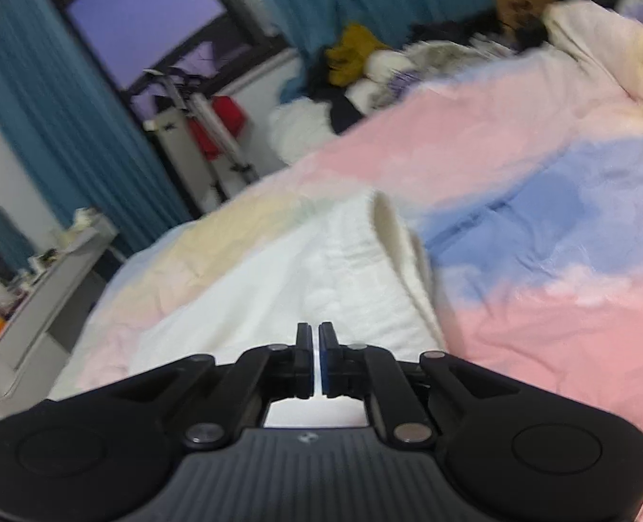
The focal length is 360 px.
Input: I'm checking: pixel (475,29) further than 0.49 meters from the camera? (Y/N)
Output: Y.
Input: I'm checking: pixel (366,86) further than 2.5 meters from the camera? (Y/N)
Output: N.
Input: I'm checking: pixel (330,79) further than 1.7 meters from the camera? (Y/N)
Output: N.
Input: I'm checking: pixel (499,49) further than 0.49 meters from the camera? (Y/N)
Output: Y.
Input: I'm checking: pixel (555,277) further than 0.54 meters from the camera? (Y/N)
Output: N.
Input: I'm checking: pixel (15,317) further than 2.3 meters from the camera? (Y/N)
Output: N.
